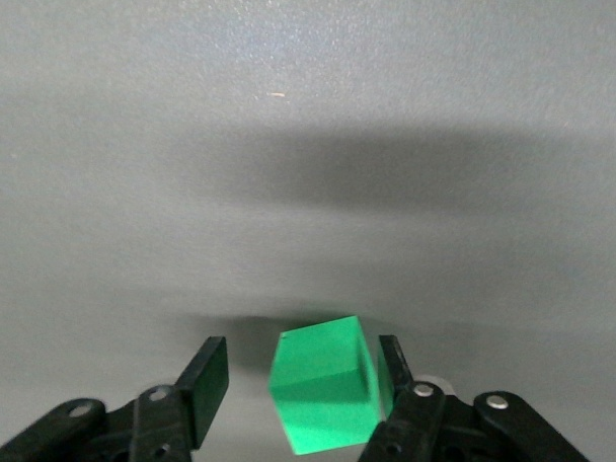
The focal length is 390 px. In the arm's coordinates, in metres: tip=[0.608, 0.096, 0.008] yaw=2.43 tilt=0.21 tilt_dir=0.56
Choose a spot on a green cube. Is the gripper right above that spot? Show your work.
Green cube: at (324, 383)
Going straight down, the gripper lands at: (302, 371)
Offset right in the image ≈ 0.011 m
Offset up in the image ≈ 0.012 m (as if seen from straight overhead; perspective puts the point's pixel below the landing spot)
Image right, in the arm's axes = (cos(yaw), sin(yaw)) = (cos(2.43), sin(2.43)) = (-0.757, 0.653)
Image up, in the arm's axes = (-sin(yaw), cos(yaw)) = (-0.653, -0.757)
Move = offset right × image right + offset up × image up = 0.011 × (-0.757, 0.653) + 0.012 × (-0.653, -0.757) = (-0.016, -0.002) m
New position = tip + move = (0.608, 0.096) + (-0.016, -0.002) = (0.592, 0.094) m
Distance to move = √((-0.016)² + (-0.002)²) = 0.016 m
Lined up (within 0.02 m)? 0.016 < 0.02, so yes
